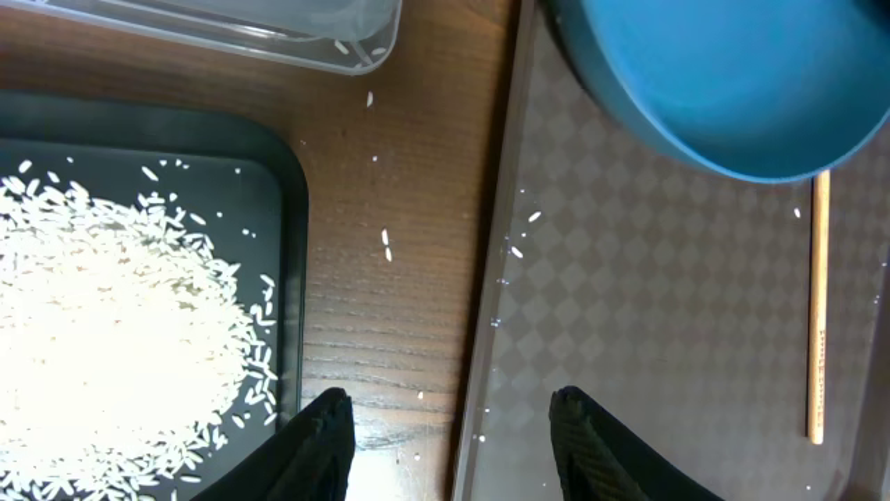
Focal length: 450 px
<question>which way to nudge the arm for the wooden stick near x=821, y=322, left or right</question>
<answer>right</answer>
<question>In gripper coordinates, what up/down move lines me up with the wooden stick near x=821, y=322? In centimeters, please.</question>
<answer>down by 8.8 cm</answer>
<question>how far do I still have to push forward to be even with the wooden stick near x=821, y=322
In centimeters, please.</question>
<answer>15.8 cm</answer>
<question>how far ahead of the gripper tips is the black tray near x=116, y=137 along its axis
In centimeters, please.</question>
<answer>9.4 cm</answer>
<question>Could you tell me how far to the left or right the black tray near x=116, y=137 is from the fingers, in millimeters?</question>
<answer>left by 120 mm</answer>
